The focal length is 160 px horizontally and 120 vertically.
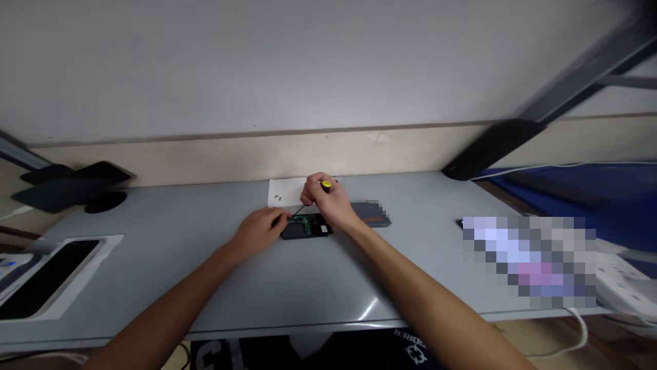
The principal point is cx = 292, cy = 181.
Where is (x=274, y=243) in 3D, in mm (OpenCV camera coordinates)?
(-34, 156, 306)

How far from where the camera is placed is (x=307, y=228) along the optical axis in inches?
13.56

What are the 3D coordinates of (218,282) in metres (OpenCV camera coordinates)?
(-0.120, 0.218, 0.261)

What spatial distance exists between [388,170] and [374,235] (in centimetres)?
32.2

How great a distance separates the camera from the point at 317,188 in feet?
0.822

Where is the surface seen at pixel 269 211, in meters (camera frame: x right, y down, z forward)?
(-0.047, 0.081, 0.330)

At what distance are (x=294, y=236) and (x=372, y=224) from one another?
16.8 centimetres

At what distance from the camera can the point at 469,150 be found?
41.6cm

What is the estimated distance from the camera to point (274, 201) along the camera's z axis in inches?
16.17

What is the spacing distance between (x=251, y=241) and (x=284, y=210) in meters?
0.101

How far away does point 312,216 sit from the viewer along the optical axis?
36.8 cm

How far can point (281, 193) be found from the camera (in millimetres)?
431

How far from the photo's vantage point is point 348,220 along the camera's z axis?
0.823 ft

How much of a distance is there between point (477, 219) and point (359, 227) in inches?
10.73

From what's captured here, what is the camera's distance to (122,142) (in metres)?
0.386

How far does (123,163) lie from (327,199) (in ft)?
1.710

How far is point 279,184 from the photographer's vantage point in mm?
461

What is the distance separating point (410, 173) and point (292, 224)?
420 mm
